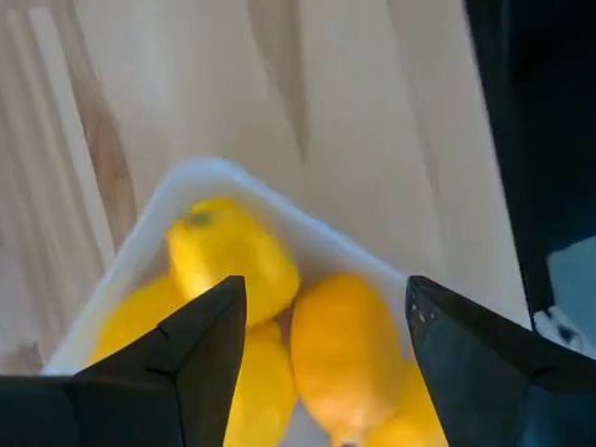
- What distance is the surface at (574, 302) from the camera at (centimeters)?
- Measured from the camera, the surface at (574, 302) is 26.0 centimeters away.
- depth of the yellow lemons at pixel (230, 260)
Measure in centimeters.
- Looking through the camera, the yellow lemons at pixel (230, 260) is about 15.4 centimeters away.
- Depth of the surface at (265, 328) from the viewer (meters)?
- The surface at (265, 328) appears at a camera distance of 0.170 meters.
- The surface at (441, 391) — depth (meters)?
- The camera sees the surface at (441, 391) at a depth of 0.085 meters.
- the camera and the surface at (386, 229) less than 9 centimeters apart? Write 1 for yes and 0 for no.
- 0
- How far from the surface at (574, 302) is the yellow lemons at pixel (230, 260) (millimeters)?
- Taking depth into account, the yellow lemons at pixel (230, 260) and the surface at (574, 302) are 235 millimeters apart.
